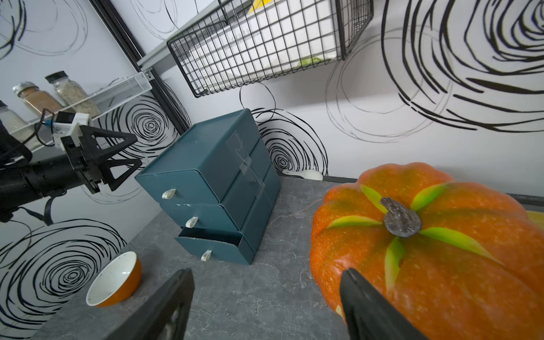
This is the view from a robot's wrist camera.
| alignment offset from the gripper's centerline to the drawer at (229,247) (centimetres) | left 7 and down 20 |
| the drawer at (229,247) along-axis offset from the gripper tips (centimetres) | 20 |
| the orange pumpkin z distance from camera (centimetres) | 17 |
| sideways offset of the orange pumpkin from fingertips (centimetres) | right 16 |
